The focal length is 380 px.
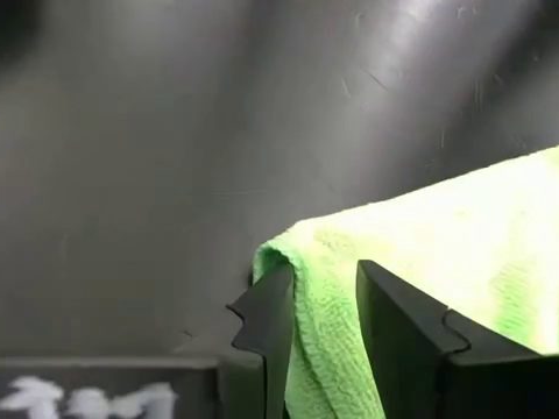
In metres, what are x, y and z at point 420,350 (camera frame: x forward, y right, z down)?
(0.065, 0.025, 0.025)

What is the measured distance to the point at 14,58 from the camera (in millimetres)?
135

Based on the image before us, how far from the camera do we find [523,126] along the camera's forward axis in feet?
0.685

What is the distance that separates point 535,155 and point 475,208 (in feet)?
0.180

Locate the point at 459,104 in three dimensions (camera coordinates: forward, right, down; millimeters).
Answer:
(201, 96, -56)

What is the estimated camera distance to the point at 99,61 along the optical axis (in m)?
0.146

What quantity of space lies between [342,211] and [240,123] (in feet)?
0.174

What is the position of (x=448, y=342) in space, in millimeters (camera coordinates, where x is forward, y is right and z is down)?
(61, 28, 22)

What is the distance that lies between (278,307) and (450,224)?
0.325 feet

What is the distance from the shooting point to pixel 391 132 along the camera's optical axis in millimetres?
175

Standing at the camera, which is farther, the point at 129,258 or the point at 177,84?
the point at 177,84

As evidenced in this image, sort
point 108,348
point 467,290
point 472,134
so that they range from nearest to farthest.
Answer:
point 108,348, point 467,290, point 472,134

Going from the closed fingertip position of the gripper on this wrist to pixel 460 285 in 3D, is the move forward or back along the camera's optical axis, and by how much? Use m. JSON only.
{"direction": "forward", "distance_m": 0.027}

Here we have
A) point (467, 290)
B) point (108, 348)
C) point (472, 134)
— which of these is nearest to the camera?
point (108, 348)

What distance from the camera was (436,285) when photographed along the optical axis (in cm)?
13.4

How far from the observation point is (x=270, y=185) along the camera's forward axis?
142 mm

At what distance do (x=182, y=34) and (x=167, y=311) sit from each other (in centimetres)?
12.0

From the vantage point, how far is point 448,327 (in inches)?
2.60

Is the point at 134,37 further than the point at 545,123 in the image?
No

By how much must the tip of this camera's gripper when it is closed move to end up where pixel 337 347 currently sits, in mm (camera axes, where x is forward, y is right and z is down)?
(2, 4, 22)

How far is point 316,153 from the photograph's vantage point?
0.511 feet

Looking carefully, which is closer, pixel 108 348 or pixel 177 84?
pixel 108 348

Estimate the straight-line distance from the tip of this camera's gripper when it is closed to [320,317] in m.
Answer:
0.014

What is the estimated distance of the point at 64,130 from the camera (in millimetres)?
128

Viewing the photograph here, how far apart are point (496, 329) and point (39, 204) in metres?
0.156

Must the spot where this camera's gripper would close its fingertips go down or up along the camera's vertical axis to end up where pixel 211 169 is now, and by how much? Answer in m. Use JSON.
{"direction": "up", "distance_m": 0.033}

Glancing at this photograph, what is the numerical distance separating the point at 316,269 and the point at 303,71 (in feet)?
0.332
